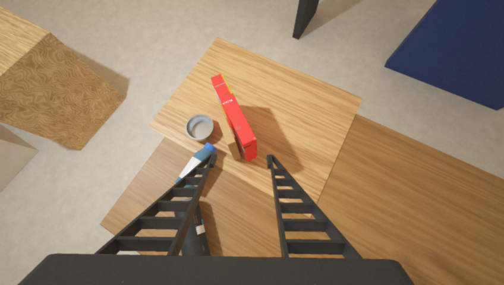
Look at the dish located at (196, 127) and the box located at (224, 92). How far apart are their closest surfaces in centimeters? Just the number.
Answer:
3
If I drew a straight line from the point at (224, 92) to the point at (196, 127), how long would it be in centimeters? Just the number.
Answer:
15
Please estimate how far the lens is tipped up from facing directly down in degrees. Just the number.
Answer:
19
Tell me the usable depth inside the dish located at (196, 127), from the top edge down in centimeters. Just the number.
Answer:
2
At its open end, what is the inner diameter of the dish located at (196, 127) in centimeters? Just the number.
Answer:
6
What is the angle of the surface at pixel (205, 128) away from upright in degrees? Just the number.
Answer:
90
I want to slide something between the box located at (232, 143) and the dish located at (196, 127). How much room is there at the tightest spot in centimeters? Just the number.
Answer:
3
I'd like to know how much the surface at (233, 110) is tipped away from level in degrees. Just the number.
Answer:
0
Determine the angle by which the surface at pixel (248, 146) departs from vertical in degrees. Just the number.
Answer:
0
